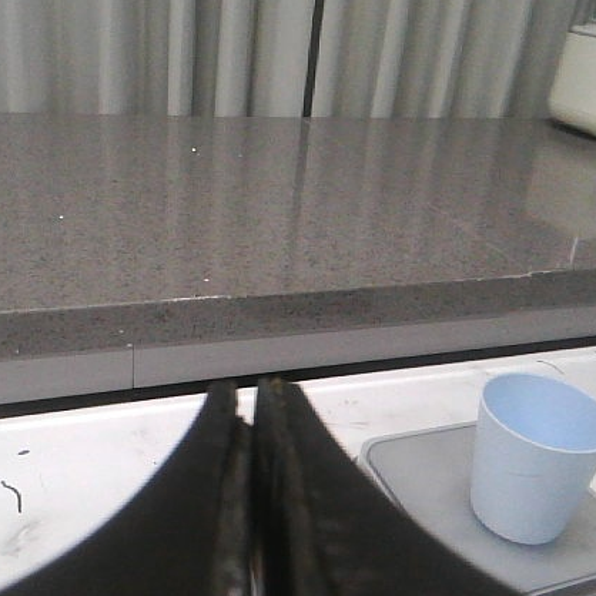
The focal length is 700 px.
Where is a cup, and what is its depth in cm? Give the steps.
Position in the image: (532, 422)
Edge pixels: (490, 529), (564, 382)
Apparent size = √((564 - 490)² + (529 - 382)²) = 165 px
Physical size ≈ 10.2 cm
Distance from the camera = focal length × physical size / apparent size = 700 × 10.2 / 165 = 43.3 cm
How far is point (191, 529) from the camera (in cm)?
7.4
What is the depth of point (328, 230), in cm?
72.4
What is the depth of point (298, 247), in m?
0.68
